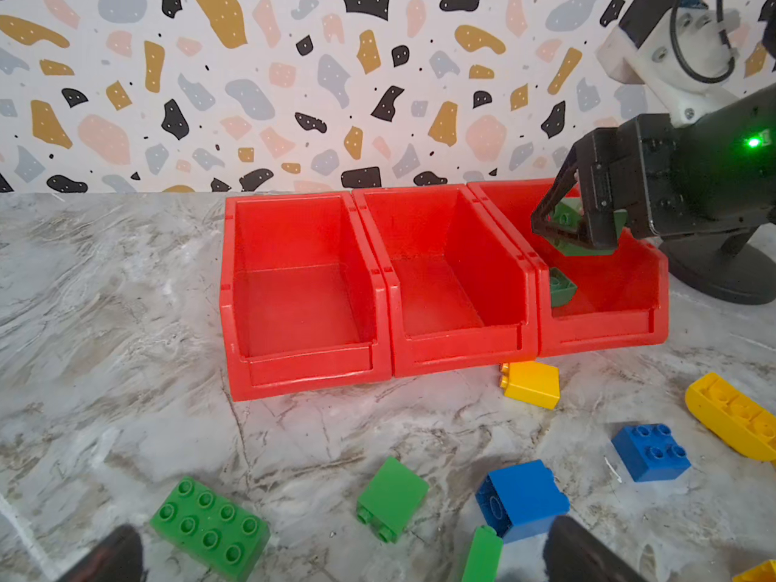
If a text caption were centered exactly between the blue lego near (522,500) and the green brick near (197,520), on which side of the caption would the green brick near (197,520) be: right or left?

left

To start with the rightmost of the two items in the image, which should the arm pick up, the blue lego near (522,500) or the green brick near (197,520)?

the blue lego

